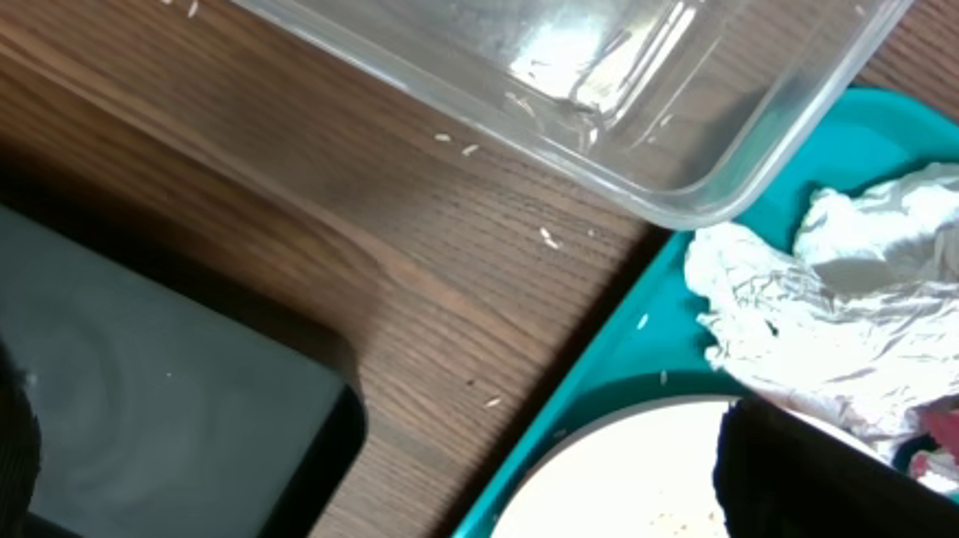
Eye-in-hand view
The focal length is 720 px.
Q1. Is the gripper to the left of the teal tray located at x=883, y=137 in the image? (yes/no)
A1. yes

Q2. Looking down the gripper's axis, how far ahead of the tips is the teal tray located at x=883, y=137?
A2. around 17.3cm

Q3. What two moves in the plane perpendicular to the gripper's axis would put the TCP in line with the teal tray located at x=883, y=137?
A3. 18.9cm right, then 3.2cm down

